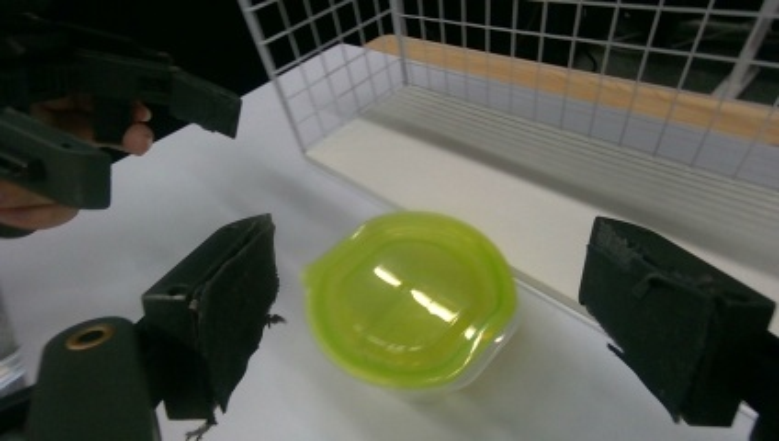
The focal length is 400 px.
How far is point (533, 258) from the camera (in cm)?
26.2
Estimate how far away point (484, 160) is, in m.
0.340
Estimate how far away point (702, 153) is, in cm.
30.0
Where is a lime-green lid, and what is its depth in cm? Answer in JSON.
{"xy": [412, 296], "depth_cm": 20.6}
